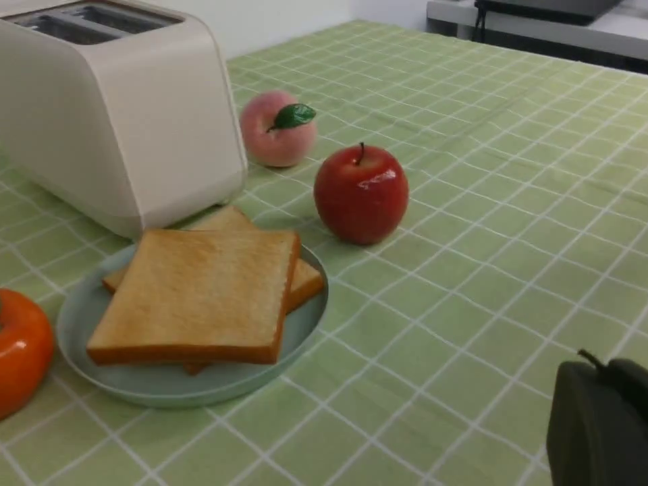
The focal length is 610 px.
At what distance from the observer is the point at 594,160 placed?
0.642 meters

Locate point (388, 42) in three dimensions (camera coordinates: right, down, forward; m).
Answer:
(0.111, -0.344, 1.044)

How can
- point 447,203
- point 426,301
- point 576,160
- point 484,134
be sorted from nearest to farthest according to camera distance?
point 426,301 < point 447,203 < point 576,160 < point 484,134

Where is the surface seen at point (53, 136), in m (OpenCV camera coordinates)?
(-0.216, -0.086, 0.505)

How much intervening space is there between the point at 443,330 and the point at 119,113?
282 mm

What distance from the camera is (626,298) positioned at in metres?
0.449

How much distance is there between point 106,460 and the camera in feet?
1.144

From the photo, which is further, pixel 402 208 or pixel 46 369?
pixel 402 208

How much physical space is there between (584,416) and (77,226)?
0.535m

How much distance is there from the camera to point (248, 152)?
66.4cm

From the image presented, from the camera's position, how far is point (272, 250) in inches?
17.21

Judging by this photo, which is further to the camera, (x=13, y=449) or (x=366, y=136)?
(x=366, y=136)

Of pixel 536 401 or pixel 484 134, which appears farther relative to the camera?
pixel 484 134

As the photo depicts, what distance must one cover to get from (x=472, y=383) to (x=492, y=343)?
41mm

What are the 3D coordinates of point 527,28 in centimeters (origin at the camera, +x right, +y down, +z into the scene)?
(39.6, -41.7, 117.6)

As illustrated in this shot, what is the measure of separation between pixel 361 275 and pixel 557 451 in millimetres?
378

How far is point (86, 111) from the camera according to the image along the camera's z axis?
0.451 metres

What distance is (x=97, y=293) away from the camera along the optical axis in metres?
0.456

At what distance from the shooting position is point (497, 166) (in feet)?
2.094

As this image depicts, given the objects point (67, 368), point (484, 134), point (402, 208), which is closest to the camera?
point (67, 368)

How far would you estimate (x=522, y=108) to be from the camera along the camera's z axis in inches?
30.39

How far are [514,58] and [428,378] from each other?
714 millimetres

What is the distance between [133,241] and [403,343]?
257 millimetres
